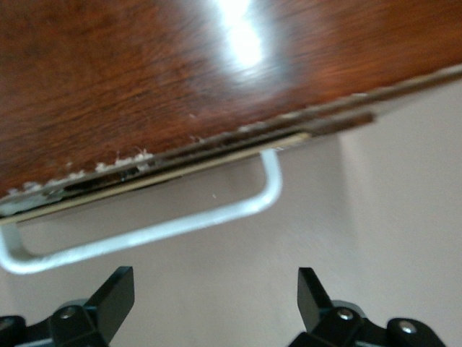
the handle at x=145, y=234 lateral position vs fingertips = left: 3.9 cm
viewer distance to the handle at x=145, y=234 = 15.5 cm
